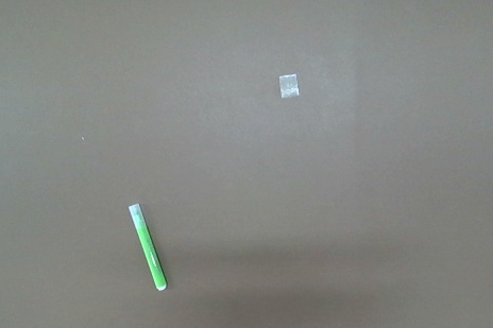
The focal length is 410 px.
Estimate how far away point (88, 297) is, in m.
0.62
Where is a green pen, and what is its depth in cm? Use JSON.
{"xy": [139, 222], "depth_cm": 58.6}
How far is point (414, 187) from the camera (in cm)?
57.0
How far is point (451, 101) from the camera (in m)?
0.55
